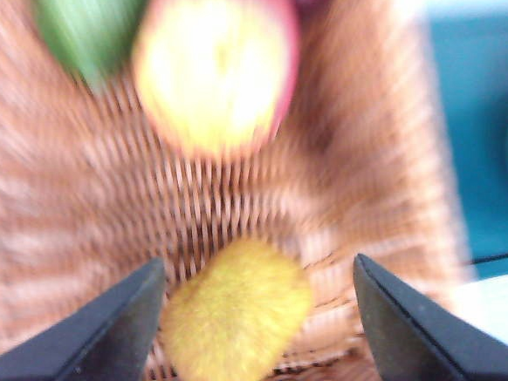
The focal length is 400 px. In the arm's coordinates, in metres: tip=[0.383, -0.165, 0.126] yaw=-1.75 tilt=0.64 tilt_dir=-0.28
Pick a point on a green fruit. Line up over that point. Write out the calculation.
Green fruit: pixel (89, 10)
Spot straight below the gripper: (255, 272)
Gap right in the image ≈ -0.074 m
Gap up in the image ≈ 0.114 m
Image right, in the arm's axes = (cos(yaw), sin(yaw)) = (cos(-1.75), sin(-1.75)) = (-0.178, -0.984)
Image up, in the arm's axes = (-sin(yaw), cos(yaw)) = (0.984, -0.178)
Move = gap right * image right + gap up * image up = -0.074 * (-0.178, -0.984) + 0.114 * (0.984, -0.178) = (0.125, 0.053) m
Goal = tip + move = (0.383, -0.165) + (0.125, 0.053) = (0.508, -0.112) m
Distance to move = sqrt(0.125^2 + 0.053^2) = 0.136 m
Already lined up (within 0.02 m)? 0.136 >= 0.02, so no
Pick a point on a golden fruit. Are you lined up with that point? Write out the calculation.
Golden fruit: pixel (237, 312)
Spot straight below the gripper: (255, 272)
Gap right in the image ≈ -0.007 m
Gap up in the image ≈ -0.016 m
Image right, in the arm's axes = (cos(yaw), sin(yaw)) = (cos(-1.75), sin(-1.75)) = (-0.178, -0.984)
Image up, in the arm's axes = (-sin(yaw), cos(yaw)) = (0.984, -0.178)
Move = gap right * image right + gap up * image up = -0.007 * (-0.178, -0.984) + (-0.016) * (0.984, -0.178) = (-0.014, 0.010) m
Goal = tip + move = (0.383, -0.165) + (-0.014, 0.010) = (0.369, -0.155) m
Distance to move = sqrt((-0.014)^2 + 0.010^2) = 0.017 m
Lined up (within 0.02 m)? 0.017 < 0.02, so yes
